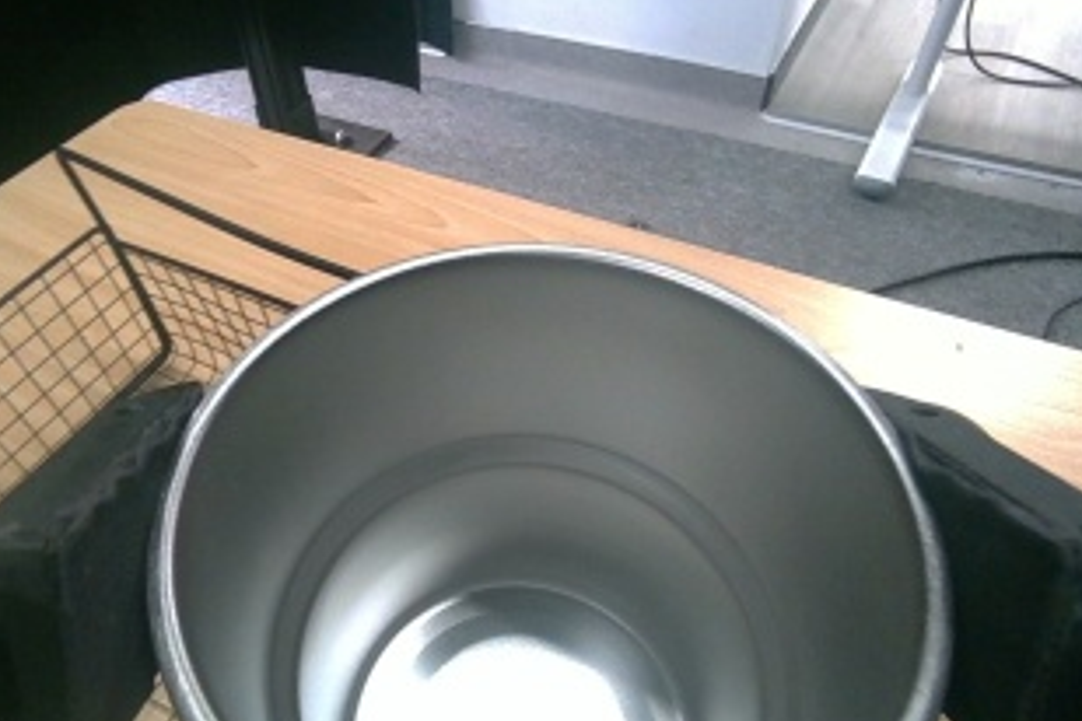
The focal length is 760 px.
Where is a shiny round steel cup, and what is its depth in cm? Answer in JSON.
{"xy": [548, 565], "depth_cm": 11.4}
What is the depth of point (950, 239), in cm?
137.3
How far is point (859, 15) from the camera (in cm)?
190.8
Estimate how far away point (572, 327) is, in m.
0.094
